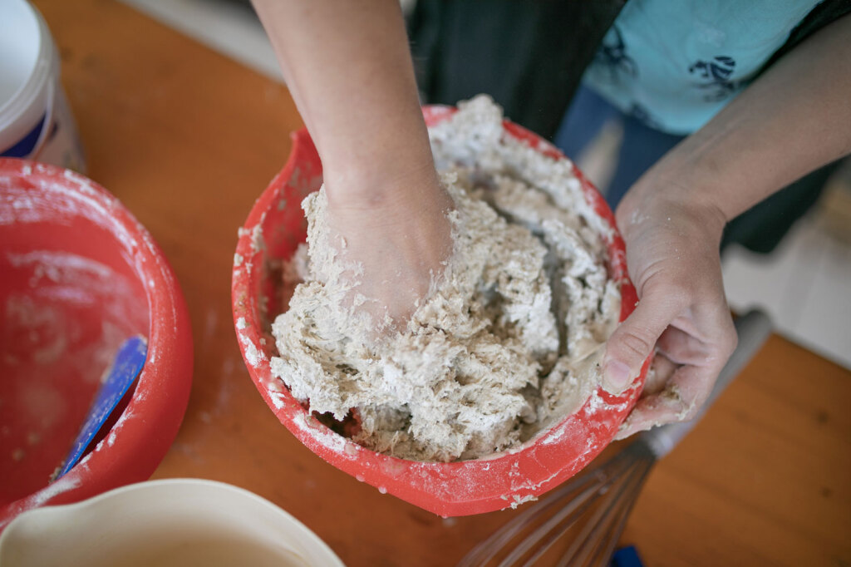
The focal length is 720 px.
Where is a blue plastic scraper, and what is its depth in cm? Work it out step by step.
Pixel: (108, 396)
Opposite edges: (56, 480), (142, 337)
Span in pixels = √((142 - 56)² + (480 - 337)²) = 167 px
Physical span ≈ 10.8 cm
Distance = focal length · physical span / span in pixels = 720 · 10.8 / 167 = 46.6 cm
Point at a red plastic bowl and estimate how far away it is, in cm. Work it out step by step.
Pixel: (378, 467)
Opposite edges: (242, 236), (565, 477)
Span in pixels = √((565 - 242)² + (477 - 236)²) = 403 px
Physical span ≈ 22.9 cm
Distance = focal length · physical span / span in pixels = 720 · 22.9 / 403 = 40.9 cm
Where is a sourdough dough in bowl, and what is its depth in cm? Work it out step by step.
Pixel: (468, 316)
Opposite edges: (335, 418), (582, 196)
Span in pixels = √((582 - 335)² + (418 - 196)²) = 332 px
Physical span ≈ 20.8 cm
Distance = focal length · physical span / span in pixels = 720 · 20.8 / 332 = 45.1 cm
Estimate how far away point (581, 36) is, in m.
0.528
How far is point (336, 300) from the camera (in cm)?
42.0
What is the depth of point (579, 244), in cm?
47.6
